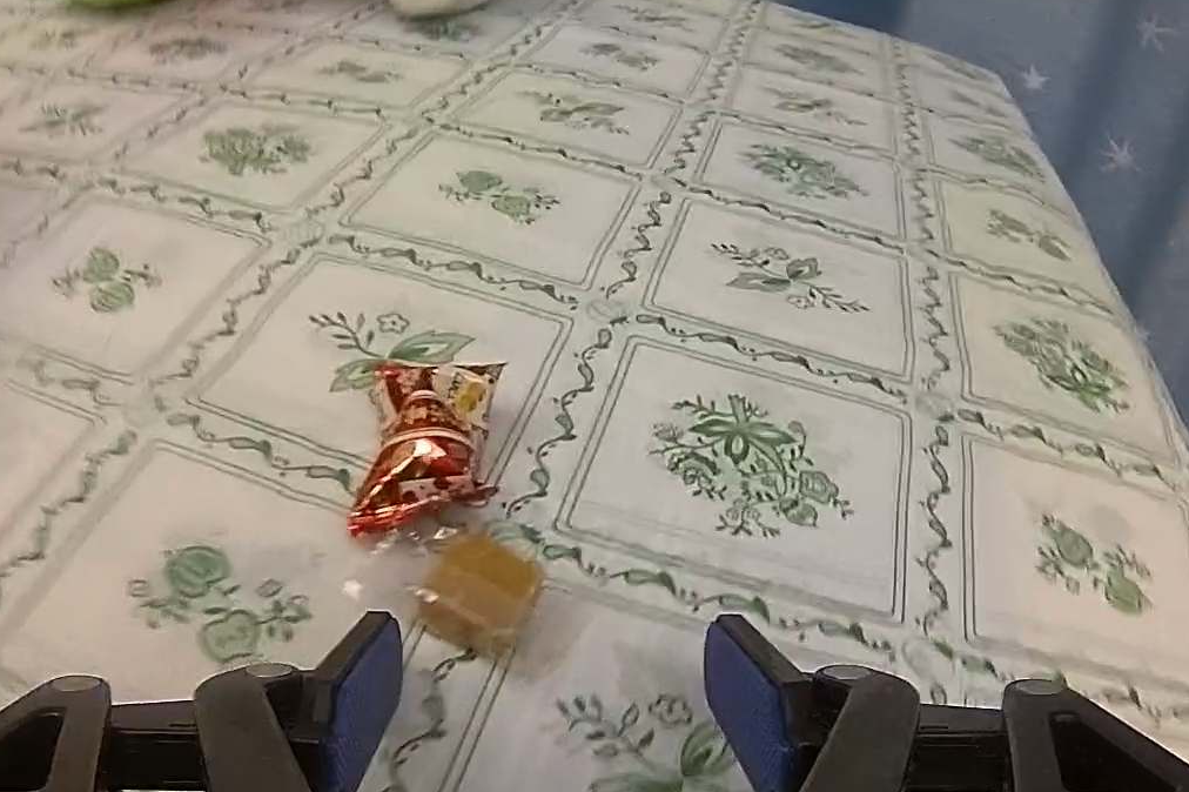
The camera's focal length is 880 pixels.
Q: Test: the small brown sweet at (478, 592) width greater than 4.9 cm?
A) No
B) Yes
A: A
Q: Which is the far one, the red-wrapped candy or the small brown sweet at (478, 592)?
A) the small brown sweet
B) the red-wrapped candy
A: B
